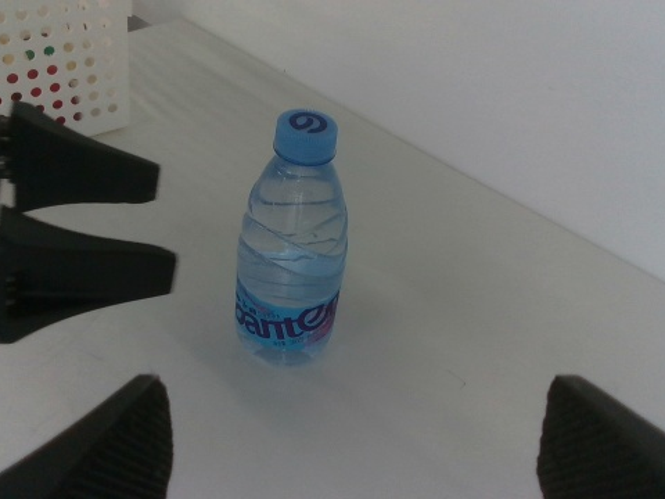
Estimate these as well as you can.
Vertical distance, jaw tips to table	23 cm
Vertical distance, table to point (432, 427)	0 cm
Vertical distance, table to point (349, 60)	5 cm
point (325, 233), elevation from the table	11 cm
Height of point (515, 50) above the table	13 cm
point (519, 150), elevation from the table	4 cm
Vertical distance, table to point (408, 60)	8 cm
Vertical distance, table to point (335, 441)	0 cm
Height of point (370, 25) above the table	9 cm
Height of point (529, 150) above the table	5 cm
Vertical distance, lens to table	33 cm
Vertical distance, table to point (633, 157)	8 cm
